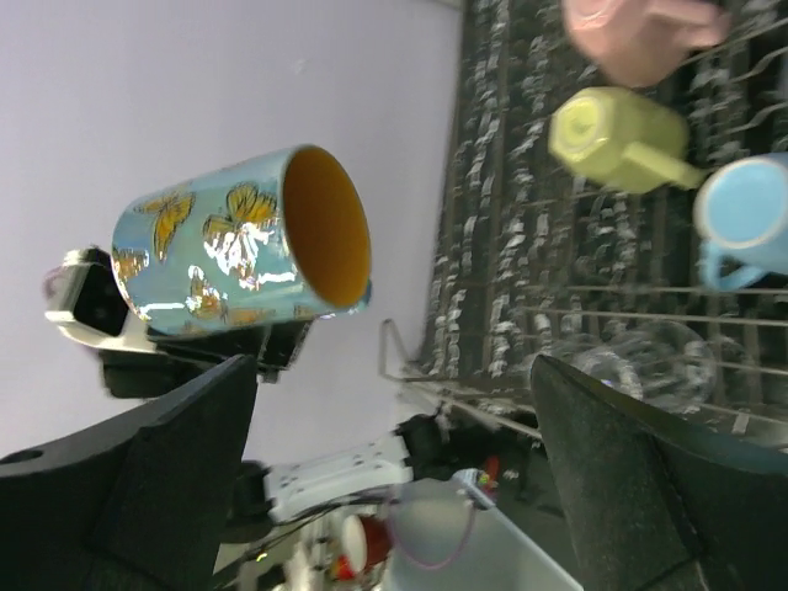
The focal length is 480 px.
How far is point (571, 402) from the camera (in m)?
0.12
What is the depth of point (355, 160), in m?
0.91
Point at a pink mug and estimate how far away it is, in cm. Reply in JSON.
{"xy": [634, 30], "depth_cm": 40.6}
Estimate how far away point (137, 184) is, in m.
0.77
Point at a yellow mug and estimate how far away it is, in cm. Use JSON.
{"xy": [617, 138], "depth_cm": 40.2}
